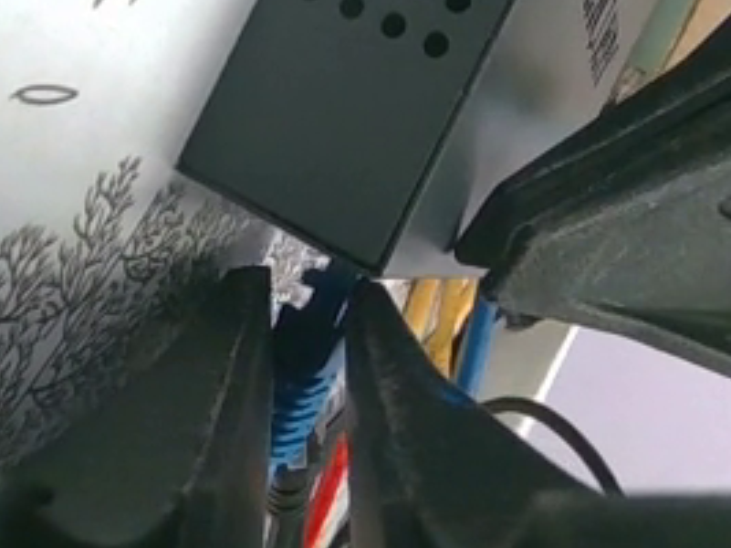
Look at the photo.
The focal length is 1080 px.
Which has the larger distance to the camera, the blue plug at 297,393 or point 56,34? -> I'd go with the blue plug at 297,393.
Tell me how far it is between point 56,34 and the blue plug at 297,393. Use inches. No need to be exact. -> That's roughly 3 inches.
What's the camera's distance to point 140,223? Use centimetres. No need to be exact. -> It's roughly 11 centimetres from the lens.
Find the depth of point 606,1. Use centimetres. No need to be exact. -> 16 centimetres.
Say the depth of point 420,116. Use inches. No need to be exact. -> I'd estimate 4 inches.
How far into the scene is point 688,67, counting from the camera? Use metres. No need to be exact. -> It's 0.16 metres away.
